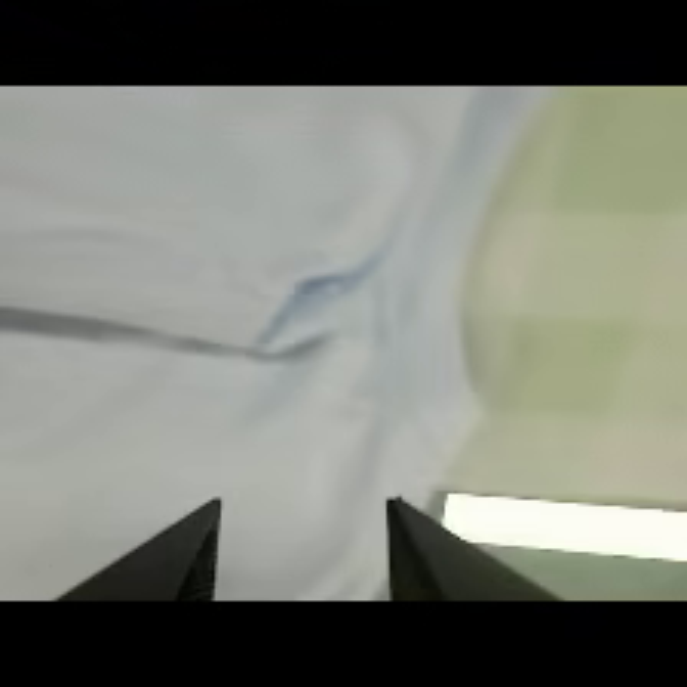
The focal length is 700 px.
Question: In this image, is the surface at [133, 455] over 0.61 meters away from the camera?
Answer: No.

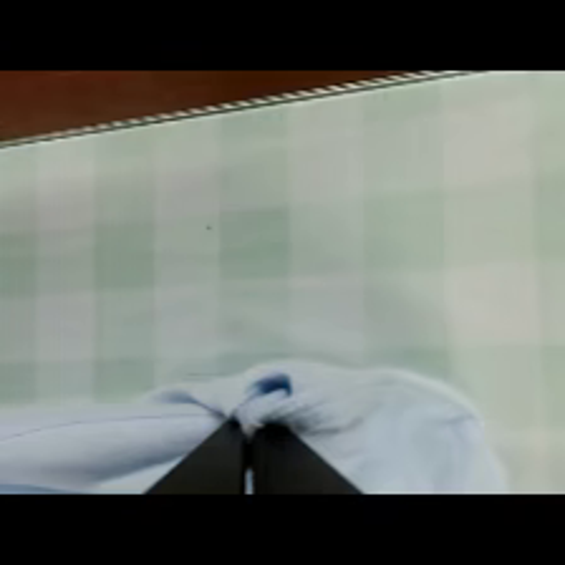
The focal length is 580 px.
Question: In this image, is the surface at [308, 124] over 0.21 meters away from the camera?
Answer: Yes.

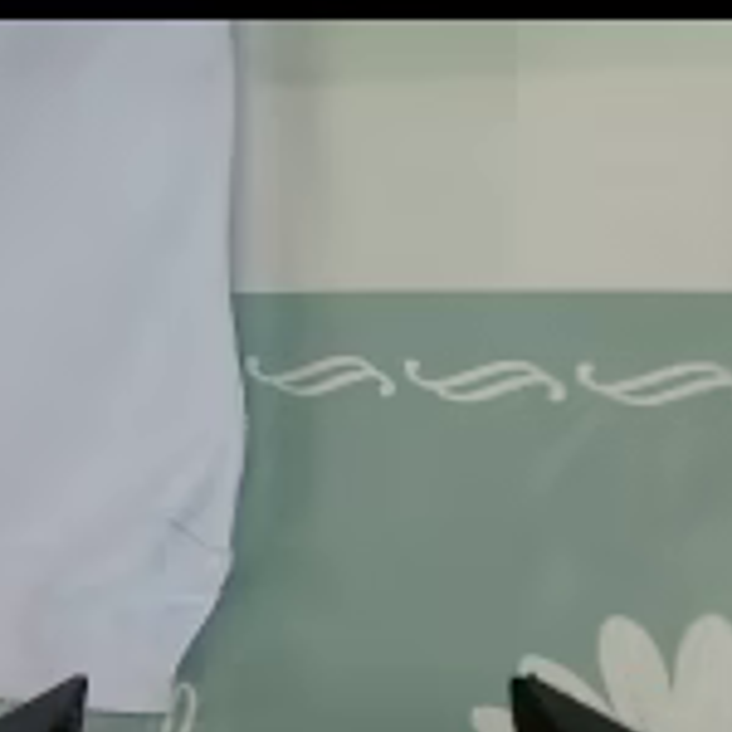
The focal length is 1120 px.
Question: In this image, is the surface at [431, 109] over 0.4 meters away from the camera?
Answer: No.

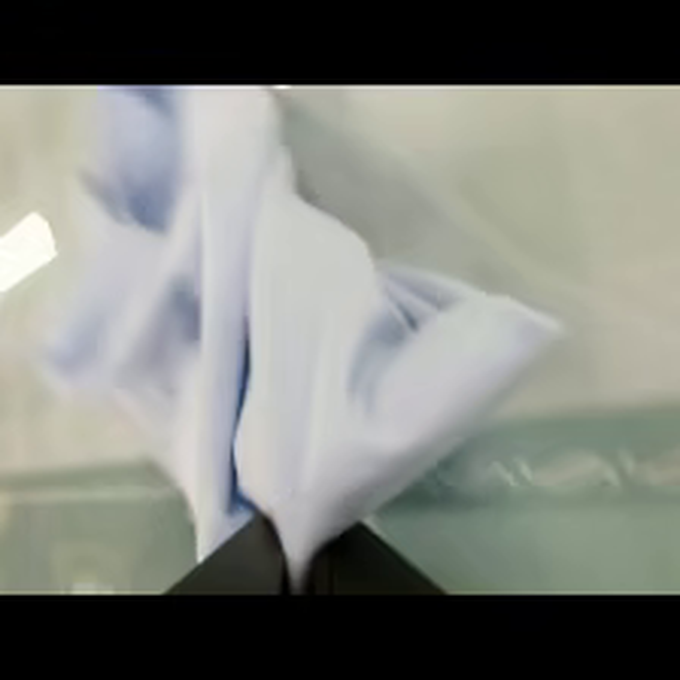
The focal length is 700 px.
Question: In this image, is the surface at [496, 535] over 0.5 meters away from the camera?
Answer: No.

